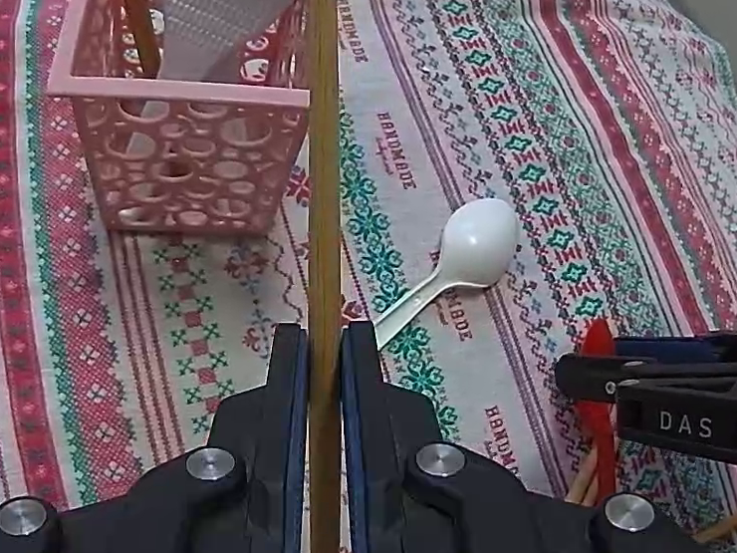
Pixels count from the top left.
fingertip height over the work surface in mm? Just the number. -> 100
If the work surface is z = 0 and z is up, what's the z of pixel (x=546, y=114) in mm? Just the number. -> 0
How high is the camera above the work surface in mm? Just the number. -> 228
